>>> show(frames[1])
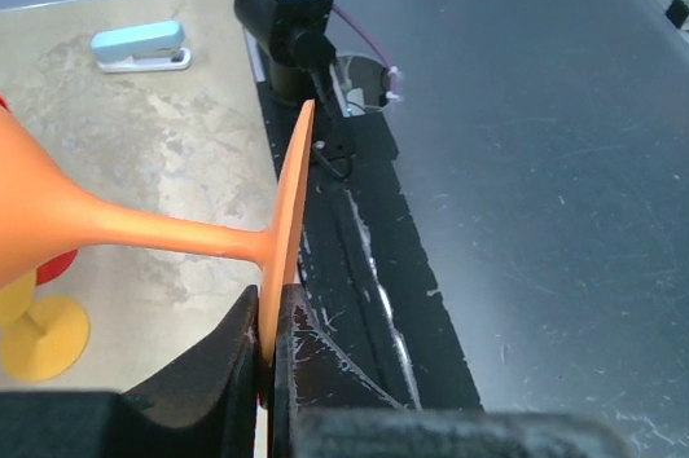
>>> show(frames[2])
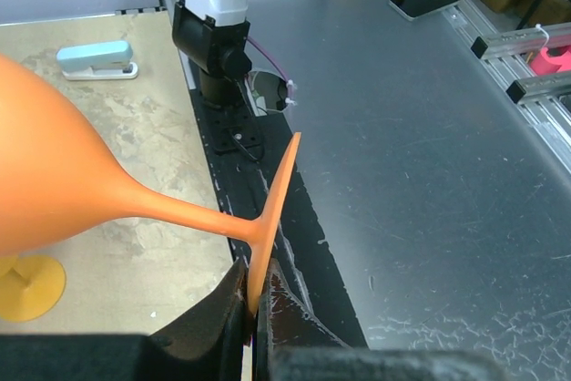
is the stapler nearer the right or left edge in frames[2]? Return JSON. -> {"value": "left"}
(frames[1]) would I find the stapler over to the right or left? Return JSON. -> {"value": "left"}
